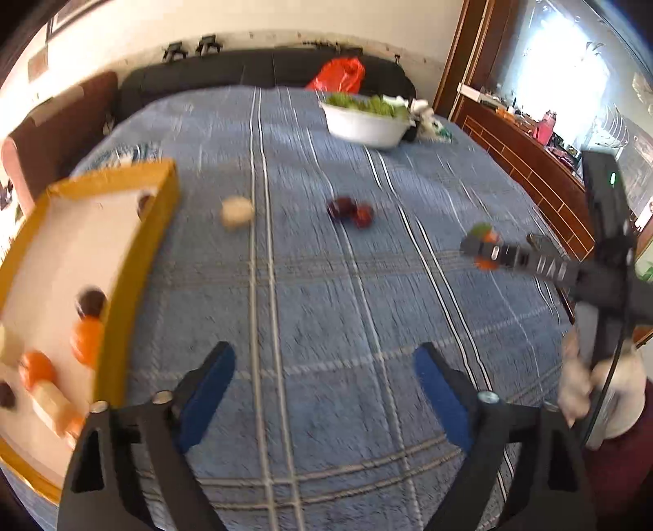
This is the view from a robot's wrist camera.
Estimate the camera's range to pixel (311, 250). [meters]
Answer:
0.215 m.
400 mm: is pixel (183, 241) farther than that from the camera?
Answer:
No.
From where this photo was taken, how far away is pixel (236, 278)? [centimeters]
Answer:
18.8 cm.
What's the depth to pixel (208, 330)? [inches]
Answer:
6.2 in.
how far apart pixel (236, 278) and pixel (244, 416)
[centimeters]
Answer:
10.4 cm.
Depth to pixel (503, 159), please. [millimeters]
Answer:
853 mm.
